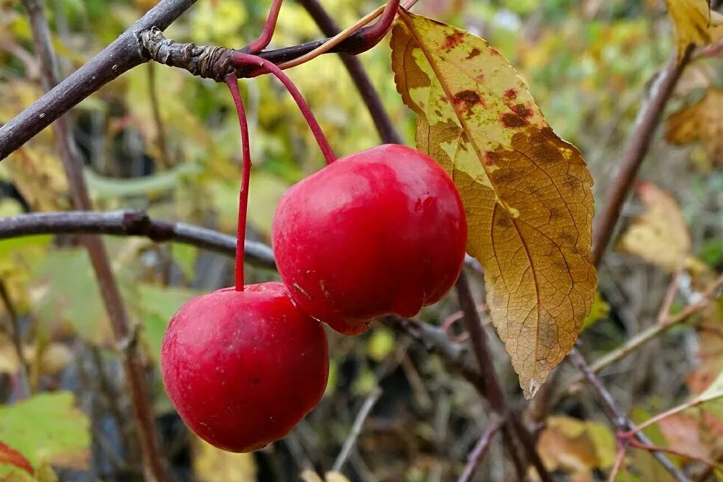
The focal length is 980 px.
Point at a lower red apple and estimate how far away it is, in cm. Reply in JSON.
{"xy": [245, 366], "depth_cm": 14.6}
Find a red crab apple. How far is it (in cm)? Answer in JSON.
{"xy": [370, 237], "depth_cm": 13.3}
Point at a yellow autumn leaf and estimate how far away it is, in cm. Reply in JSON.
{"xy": [503, 187], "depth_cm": 15.5}
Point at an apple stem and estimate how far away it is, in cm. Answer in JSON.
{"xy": [243, 184], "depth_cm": 14.8}
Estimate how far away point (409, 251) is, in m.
0.134
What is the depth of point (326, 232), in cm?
13.4
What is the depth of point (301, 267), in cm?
13.7
